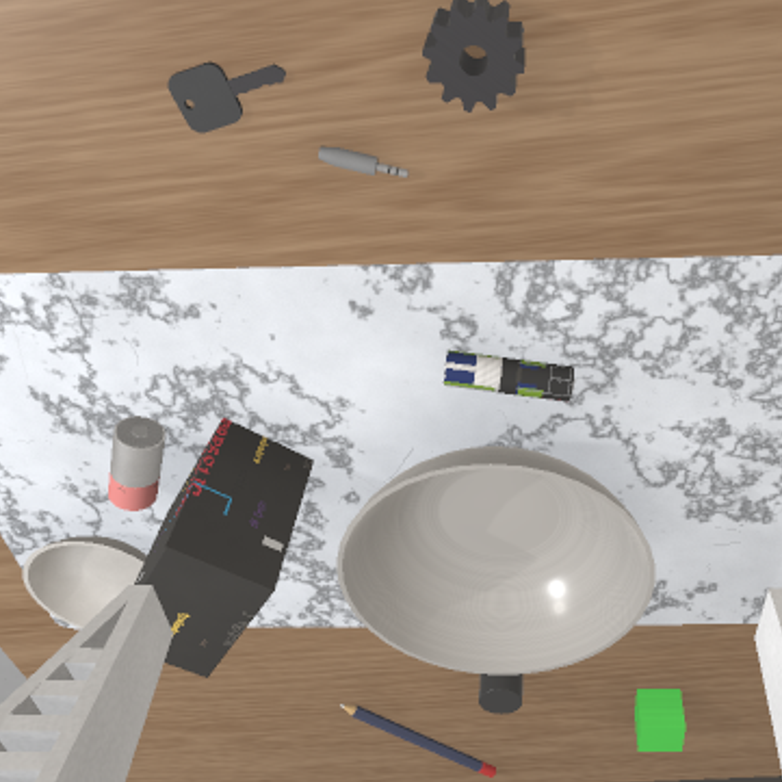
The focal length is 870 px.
the key left-right relation to gripper = left
depth of the bowl located at (497, 562) = 54.1 centimetres
fingertip plane to the battery located at (135, 462) = 25.8 centimetres
the surface at (5, 397) lateral side relative to the gripper = left
the plug horizontal side vs hand = left
Euclidean distance to the battery located at (507, 375) from fingertips = 30.5 centimetres
